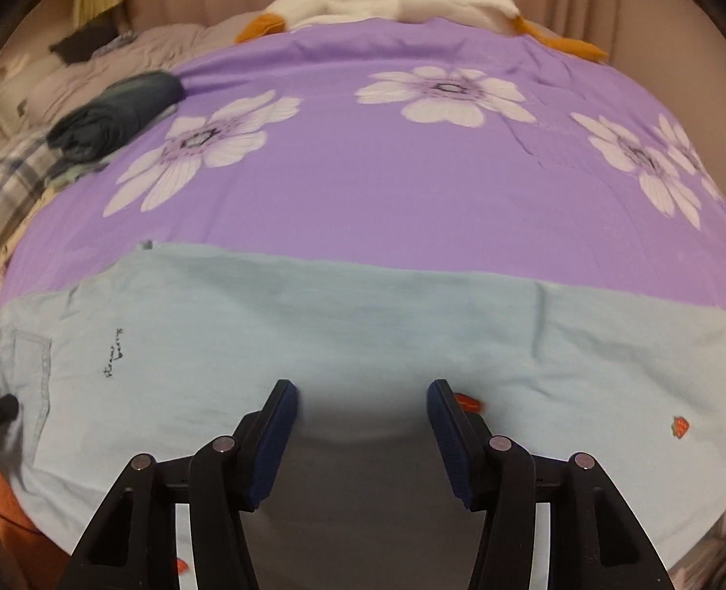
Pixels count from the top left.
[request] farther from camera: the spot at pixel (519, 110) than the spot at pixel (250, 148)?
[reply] yes
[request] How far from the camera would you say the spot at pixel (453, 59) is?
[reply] About 369 mm.
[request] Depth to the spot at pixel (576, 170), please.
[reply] That's 204 mm.
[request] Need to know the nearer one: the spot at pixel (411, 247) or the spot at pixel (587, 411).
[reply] Looks like the spot at pixel (587, 411).
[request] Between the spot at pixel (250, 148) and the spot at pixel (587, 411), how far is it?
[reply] The distance is about 309 mm.
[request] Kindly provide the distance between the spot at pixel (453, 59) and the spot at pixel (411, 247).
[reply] Approximately 443 mm.
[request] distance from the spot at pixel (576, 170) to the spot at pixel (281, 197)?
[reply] ~252 mm
